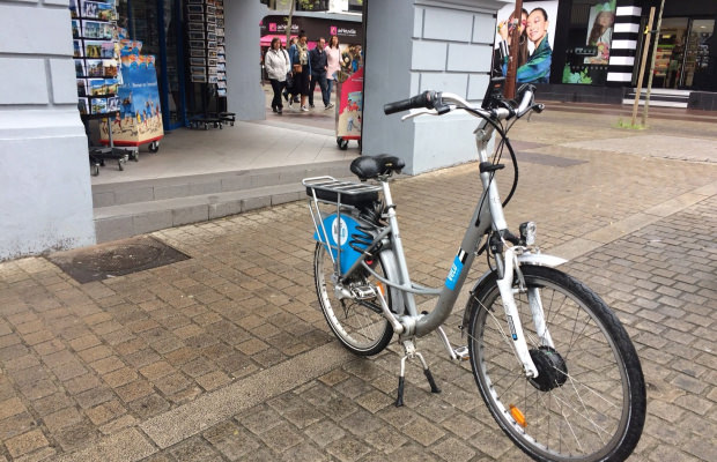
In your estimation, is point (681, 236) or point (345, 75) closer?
point (681, 236)

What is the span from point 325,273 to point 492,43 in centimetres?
712

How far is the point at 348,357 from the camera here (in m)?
3.59

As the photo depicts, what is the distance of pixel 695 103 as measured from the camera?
22.3 metres

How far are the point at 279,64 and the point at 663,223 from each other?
10807mm

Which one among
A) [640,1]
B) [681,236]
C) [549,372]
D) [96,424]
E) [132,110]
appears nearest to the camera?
[549,372]

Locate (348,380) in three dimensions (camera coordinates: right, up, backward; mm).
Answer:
(-55, -845, -3338)

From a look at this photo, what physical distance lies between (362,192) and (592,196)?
5.48 metres

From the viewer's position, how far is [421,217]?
6.61 meters

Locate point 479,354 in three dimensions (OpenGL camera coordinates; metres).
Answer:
(0.57, -0.58, -2.79)

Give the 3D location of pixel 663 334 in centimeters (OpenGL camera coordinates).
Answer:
(202, -69, -393)

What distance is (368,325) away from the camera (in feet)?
11.9

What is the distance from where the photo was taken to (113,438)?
2.78 metres

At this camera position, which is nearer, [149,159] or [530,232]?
[530,232]

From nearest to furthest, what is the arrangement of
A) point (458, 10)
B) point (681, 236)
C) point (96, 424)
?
point (96, 424) → point (681, 236) → point (458, 10)

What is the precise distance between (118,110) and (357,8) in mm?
39173

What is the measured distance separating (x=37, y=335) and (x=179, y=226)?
2.39 m

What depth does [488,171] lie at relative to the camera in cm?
262

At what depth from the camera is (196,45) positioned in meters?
10.1

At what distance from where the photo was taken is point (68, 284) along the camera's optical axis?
4555 millimetres

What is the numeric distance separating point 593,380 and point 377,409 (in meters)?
1.14

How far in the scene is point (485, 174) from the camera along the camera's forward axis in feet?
8.61
